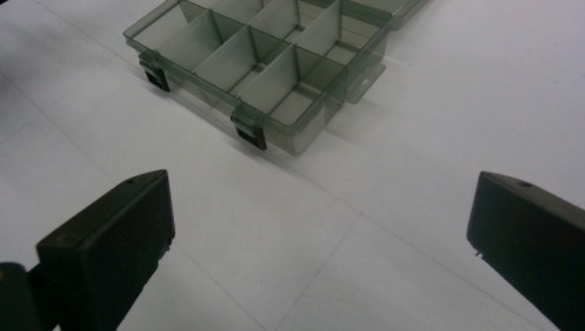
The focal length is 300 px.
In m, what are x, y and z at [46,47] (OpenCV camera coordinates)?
(-0.285, -0.136, 0.345)

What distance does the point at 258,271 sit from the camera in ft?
0.63

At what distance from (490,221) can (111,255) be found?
0.313 feet

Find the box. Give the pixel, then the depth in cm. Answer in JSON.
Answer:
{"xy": [276, 62], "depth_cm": 22.1}

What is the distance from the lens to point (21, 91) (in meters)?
0.31

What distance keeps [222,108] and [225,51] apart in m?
0.05

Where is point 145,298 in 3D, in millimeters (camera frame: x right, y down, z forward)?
(-95, 87, 193)

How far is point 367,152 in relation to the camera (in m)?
0.22

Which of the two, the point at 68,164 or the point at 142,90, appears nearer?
the point at 68,164

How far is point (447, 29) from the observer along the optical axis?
0.892 ft

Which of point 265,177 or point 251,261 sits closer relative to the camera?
point 251,261

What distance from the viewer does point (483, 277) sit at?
0.567 feet

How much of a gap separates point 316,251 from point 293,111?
116 mm

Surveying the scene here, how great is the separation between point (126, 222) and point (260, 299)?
5.40 inches

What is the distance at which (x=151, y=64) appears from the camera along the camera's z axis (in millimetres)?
252

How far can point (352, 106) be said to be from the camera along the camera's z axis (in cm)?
24.4

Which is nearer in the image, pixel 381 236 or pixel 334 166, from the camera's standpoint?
pixel 381 236

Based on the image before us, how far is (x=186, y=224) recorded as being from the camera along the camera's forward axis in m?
0.21
